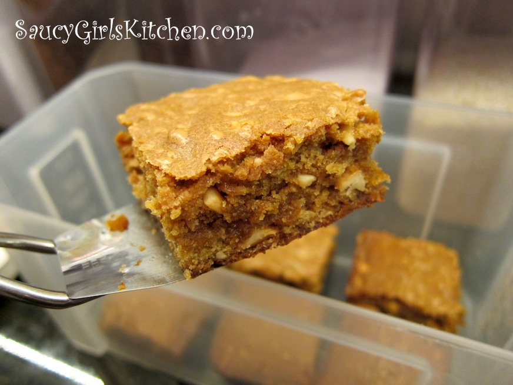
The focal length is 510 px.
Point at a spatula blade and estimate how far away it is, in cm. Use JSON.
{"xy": [116, 255], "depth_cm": 11.3}
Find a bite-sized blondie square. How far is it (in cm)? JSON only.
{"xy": [250, 163], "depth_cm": 9.9}
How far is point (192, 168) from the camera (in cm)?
9.5
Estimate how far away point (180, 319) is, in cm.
14.2
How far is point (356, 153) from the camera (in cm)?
11.1
